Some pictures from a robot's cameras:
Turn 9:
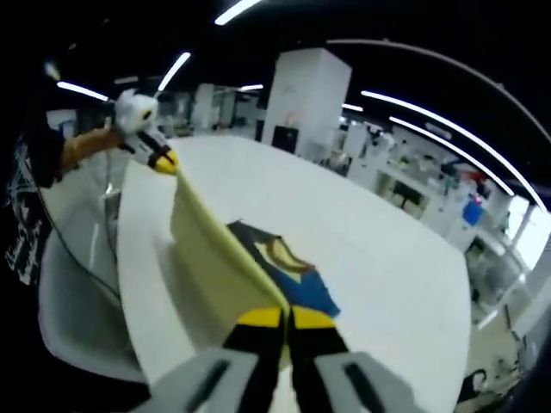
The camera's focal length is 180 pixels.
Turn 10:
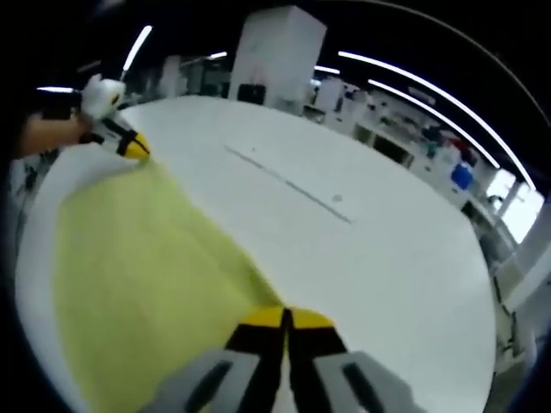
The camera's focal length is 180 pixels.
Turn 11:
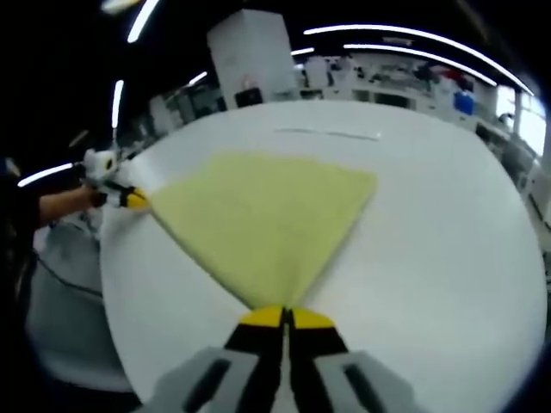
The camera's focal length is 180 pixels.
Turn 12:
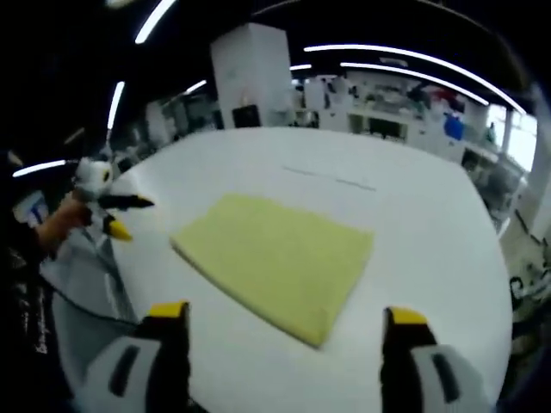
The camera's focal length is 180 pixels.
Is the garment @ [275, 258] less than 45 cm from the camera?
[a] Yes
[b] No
a

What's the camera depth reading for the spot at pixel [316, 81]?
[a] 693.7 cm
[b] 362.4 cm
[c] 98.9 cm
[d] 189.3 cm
d

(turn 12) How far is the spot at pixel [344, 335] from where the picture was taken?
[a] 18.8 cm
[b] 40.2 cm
a

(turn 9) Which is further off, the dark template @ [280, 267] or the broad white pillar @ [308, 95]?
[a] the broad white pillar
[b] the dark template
a

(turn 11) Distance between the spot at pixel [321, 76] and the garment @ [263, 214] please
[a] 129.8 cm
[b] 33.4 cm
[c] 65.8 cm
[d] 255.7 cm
d

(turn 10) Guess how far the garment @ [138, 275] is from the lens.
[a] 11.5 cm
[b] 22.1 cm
a

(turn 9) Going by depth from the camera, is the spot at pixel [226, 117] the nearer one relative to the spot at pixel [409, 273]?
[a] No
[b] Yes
a

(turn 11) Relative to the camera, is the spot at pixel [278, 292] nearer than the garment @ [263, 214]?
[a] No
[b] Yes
b

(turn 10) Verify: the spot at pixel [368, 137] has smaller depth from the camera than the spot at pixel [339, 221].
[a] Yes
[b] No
b

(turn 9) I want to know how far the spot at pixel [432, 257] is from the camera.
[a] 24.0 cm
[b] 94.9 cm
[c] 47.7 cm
c

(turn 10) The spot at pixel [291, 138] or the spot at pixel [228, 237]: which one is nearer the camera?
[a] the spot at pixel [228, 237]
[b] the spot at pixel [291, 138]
a

